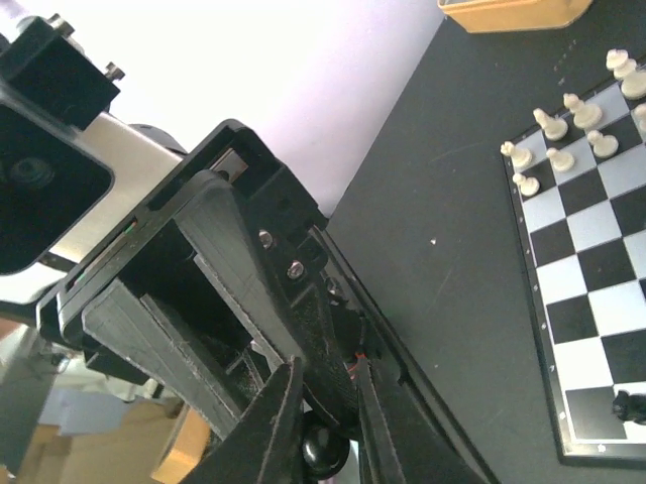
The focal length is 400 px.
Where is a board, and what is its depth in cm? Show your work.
Pixel: (581, 227)
Opposite edges: (574, 127), (574, 464)
Size in the image = 464 - 127 = 337 px
Physical size ≈ 25.8 cm
Depth = focal length * physical size / size in the image = 400 * 25.8 / 337 = 30.6 cm
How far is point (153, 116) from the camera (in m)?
0.614
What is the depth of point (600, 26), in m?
0.358
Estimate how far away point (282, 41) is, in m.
0.614
